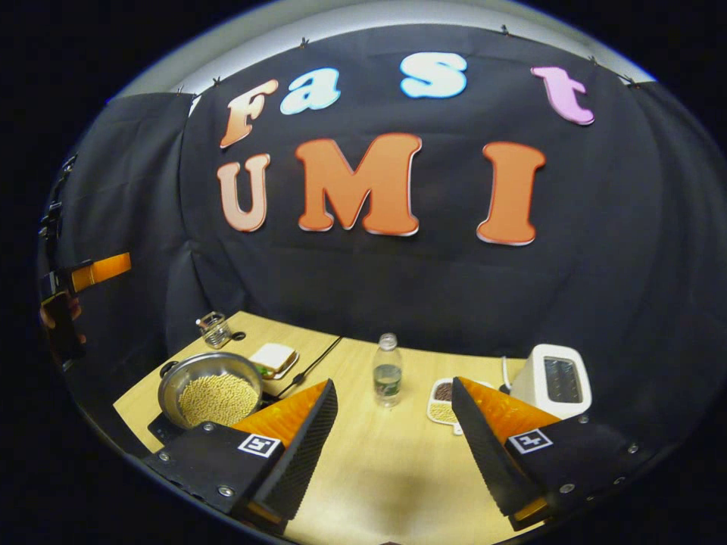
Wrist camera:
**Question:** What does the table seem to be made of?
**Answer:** Light-coloured wood

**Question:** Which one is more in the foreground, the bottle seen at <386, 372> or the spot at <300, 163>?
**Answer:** The bottle seen at <386, 372>

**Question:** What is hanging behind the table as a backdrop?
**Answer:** A black cloth or curtain

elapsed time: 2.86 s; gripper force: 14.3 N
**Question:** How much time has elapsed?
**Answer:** 2.86 s

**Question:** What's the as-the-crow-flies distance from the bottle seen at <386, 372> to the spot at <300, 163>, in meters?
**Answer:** 0.674 m

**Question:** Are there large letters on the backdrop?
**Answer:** Yes, there are large colourful letters on it.

